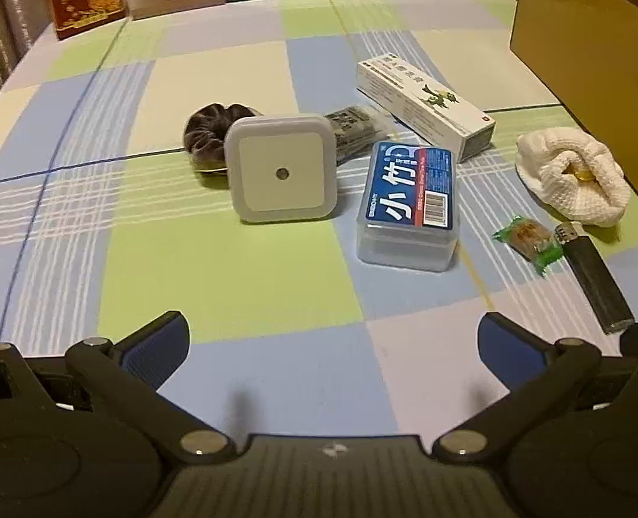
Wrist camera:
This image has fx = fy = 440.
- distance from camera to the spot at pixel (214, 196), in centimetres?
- 29.3 centimetres
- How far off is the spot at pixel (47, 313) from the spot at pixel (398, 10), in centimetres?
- 51.5 centimetres
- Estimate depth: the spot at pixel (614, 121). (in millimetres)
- 292 millimetres
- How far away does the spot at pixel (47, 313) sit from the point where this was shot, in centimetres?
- 23.2 centimetres
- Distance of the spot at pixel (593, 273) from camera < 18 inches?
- yes
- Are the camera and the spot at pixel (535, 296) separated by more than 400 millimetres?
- no
